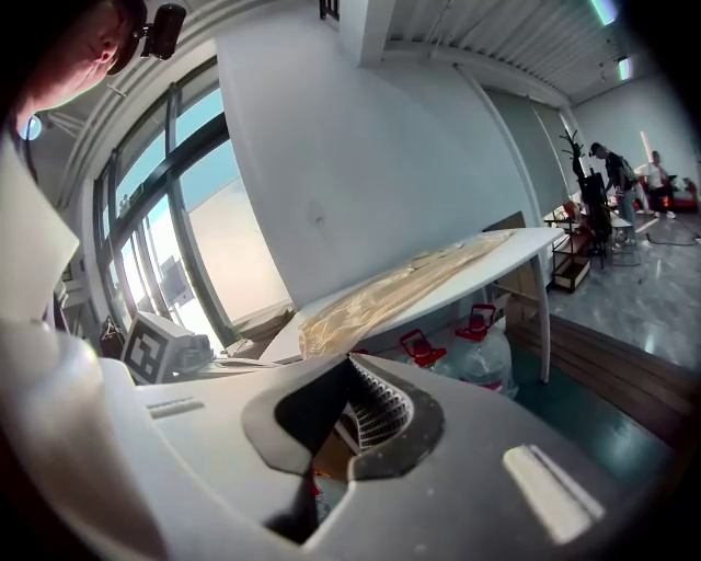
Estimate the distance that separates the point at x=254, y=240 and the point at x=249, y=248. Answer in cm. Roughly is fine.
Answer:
about 9 cm
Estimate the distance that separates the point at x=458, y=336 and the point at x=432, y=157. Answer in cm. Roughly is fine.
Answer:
about 114 cm
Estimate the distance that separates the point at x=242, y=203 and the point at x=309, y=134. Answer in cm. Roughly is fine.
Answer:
about 81 cm
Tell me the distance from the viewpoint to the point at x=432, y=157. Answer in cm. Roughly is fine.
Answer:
about 95 cm
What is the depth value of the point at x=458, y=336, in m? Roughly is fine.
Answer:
about 0.56 m
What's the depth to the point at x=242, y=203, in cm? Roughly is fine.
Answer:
about 123 cm
